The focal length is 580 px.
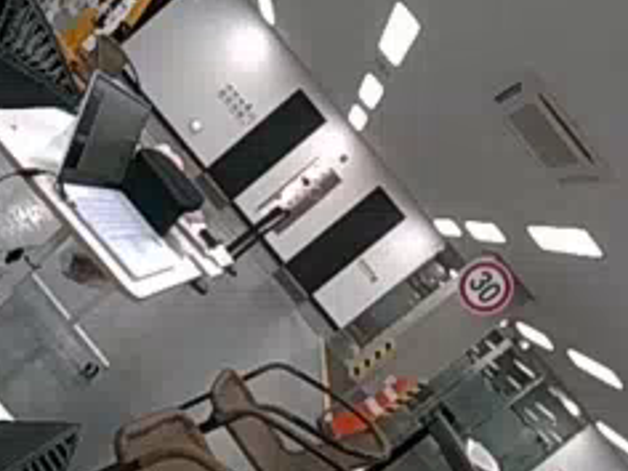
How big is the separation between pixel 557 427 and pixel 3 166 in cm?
1037.3

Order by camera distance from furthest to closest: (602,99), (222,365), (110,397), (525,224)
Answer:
(525,224)
(222,365)
(602,99)
(110,397)

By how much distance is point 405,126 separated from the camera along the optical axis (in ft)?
23.472

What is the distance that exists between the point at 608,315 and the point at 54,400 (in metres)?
5.401

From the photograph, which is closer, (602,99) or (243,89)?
(602,99)

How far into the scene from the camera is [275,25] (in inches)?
339.22

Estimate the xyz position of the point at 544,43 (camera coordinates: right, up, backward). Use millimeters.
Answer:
(1323, 1104, -3433)

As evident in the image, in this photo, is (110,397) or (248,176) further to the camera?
(248,176)

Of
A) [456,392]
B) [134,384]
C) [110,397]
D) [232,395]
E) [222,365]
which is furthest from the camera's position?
[456,392]

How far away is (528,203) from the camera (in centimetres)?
554.7

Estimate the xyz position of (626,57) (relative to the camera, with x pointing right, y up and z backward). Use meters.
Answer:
(1.520, 0.867, -2.909)

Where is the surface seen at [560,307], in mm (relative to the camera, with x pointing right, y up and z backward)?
(2953, -872, -7044)

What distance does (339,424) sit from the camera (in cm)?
459.0

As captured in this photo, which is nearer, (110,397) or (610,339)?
(110,397)

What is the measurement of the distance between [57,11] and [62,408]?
4357 mm

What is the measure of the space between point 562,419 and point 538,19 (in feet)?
29.837

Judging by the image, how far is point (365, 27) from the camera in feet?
19.381

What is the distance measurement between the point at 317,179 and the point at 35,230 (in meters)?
6.779

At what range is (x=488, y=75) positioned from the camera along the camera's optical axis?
435.0 cm

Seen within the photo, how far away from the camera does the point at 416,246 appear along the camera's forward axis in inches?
393.55

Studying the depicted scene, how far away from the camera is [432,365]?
792.4cm

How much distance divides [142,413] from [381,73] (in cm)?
510.8

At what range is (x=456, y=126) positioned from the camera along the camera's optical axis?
224.59 inches
